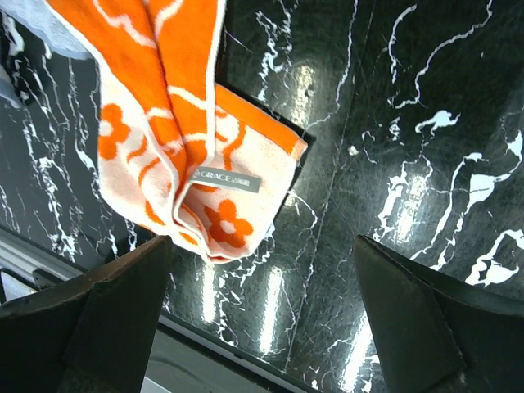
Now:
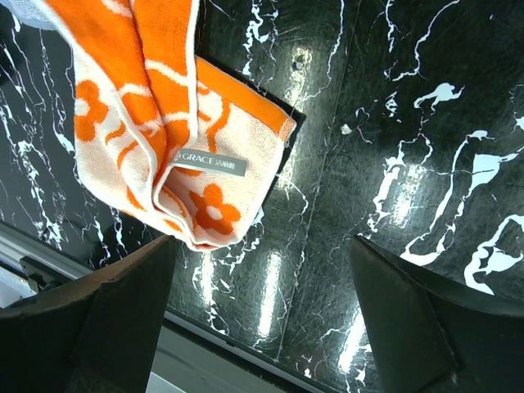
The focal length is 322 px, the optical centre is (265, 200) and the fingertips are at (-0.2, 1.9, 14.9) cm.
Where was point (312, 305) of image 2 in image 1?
[320, 316]
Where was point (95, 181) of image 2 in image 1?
[116, 196]
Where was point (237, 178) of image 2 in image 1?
[251, 194]
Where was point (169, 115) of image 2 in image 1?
[189, 135]
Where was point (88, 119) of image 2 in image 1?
[111, 139]
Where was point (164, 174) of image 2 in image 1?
[184, 190]
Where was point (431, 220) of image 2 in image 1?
[433, 235]
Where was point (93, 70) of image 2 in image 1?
[121, 95]
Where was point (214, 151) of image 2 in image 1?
[230, 169]
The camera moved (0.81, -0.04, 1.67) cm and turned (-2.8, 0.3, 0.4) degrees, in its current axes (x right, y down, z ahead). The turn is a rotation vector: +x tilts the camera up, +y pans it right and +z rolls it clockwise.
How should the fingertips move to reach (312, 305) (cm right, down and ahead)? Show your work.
In image 1: (320, 316)
Lens distortion: small
Corrected for the turn = (320, 316) rotated by (2.8, -0.3, -0.4) degrees = (318, 298)
Parallax in y = 298 - 305 = -7 px, too small to triangulate
Estimated depth ≈ 27.9 cm
Right of the camera = (x - centre x) * depth / focal length = (312 - 265) * 27.9 / 322 = 4.1 cm
Down from the camera = (y - centre y) * depth / focal length = (305 - 200) * 27.9 / 322 = 9.1 cm
Offset = (right, down, depth) - fingertips = (4.1, 9.1, 27.9) - (-0.2, 1.9, 14.9) = (4.3, 7.2, 13.0) cm
Between the fingers? no
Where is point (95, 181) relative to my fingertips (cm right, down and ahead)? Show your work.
In image 1: (116, 196)
Lens distortion: small
Corrected for the turn = (116, 196) rotated by (2.8, -0.3, -0.4) degrees = (114, 181)
Parallax in x = 114 - 95 = 19 px
Pixels from centre = 114 - 265 = -151 px
Depth = (focal length * move right - pixels from centre * move ahead) / parallax = (322 * 0.81 - (-151) * 1.67) / 19 = (260.82 - (-252.17)) / 19 = 512.99 / 19 = 27.0 cm
Right of the camera = (x - centre x) * depth / focal length = (95 - 265) * 27.0 / 322 = -14.3 cm
Down from the camera = (y - centre y) * depth / focal length = (181 - 200) * 27.0 / 322 = -1.6 cm
Offset = (right, down, depth) - fingertips = (-14.3, -1.6, 27.0) - (-0.2, 1.9, 14.9) = (-14.1, -3.5, 12.1) cm
Between the fingers? no
